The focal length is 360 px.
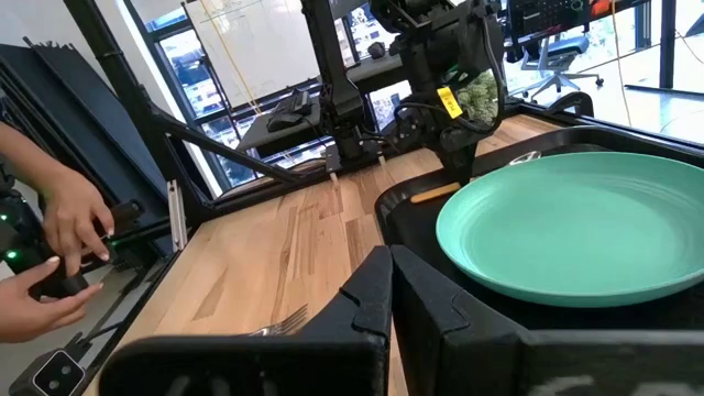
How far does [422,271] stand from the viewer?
0.281 feet

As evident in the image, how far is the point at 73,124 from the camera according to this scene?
8.142ft

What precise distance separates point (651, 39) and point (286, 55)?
318.0 centimetres

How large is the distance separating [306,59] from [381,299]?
3.56m

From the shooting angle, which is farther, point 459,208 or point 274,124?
point 274,124

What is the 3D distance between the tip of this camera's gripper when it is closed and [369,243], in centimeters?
37.7

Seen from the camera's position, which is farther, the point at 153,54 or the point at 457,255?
the point at 153,54

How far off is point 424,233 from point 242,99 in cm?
341.3

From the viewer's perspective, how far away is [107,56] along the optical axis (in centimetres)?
64.5

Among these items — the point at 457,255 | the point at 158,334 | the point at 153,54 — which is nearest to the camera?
the point at 457,255

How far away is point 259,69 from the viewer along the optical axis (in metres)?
3.36

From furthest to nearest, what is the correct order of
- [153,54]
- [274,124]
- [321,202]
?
1. [153,54]
2. [274,124]
3. [321,202]

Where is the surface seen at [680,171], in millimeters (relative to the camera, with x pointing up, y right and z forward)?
(27, 313, 344)

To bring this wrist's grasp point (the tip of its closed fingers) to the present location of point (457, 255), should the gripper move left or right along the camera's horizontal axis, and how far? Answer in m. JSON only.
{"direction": "right", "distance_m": 0.088}

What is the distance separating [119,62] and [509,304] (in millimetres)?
753

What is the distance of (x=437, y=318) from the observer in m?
0.06

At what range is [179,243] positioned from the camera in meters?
0.70

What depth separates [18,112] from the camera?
226.8 centimetres

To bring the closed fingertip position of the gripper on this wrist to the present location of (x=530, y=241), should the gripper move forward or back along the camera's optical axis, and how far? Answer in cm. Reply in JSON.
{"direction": "forward", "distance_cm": 25.8}

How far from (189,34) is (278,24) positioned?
0.84 meters

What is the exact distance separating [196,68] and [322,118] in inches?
126.40

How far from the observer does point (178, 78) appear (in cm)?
341.6

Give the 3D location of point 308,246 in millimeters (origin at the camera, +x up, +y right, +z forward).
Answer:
(-71, -75, 532)

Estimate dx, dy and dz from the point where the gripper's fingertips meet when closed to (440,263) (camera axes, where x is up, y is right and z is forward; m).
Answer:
(-0.053, 0.080, 0.285)

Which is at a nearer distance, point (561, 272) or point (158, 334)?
point (561, 272)

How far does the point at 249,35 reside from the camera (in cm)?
323.5

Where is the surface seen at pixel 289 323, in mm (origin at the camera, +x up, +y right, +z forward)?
(-135, -75, 386)
